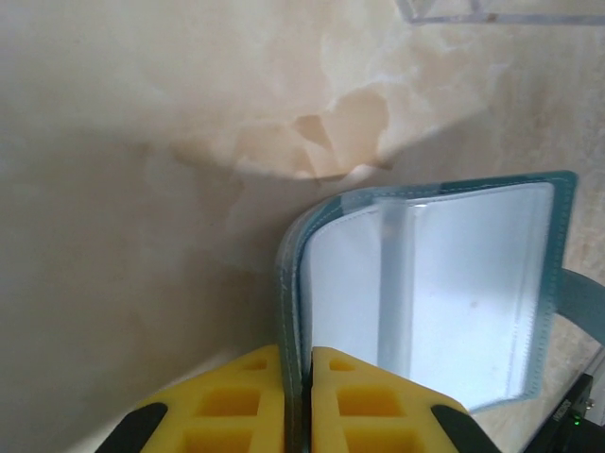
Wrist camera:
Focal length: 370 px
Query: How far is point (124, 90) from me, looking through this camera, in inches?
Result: Depth: 2.9 inches.
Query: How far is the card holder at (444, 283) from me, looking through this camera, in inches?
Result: Depth: 5.2 inches.
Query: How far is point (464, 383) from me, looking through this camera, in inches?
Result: Depth: 5.9 inches.
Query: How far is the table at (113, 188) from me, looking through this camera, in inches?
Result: Depth: 3.0 inches.
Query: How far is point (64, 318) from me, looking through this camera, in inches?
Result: Depth: 3.0 inches.
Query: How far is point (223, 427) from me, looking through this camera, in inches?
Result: Depth: 2.3 inches.
